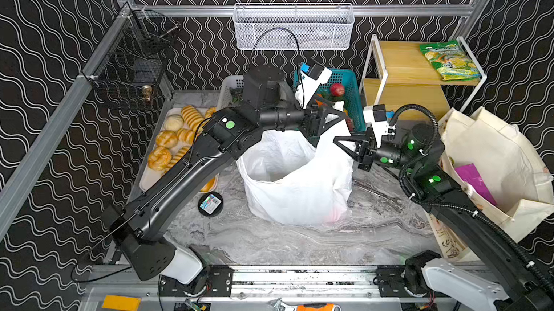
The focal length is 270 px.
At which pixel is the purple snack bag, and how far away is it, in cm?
(469, 172), 81.1 cm
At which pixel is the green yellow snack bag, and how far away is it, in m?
(452, 63), 0.801 m
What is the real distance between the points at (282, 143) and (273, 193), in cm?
15.1
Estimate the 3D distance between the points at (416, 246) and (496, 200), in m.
0.264
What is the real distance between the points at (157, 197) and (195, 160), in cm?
7.9
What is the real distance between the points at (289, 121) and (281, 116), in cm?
2.1
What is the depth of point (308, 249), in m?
0.820
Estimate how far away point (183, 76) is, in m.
1.213
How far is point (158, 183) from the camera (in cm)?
43.1
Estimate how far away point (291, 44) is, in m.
0.923
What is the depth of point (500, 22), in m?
0.842
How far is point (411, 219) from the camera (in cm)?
87.7
